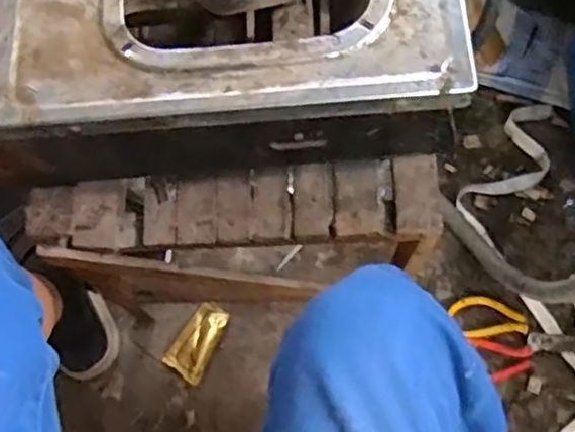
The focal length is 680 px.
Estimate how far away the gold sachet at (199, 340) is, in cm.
86.2
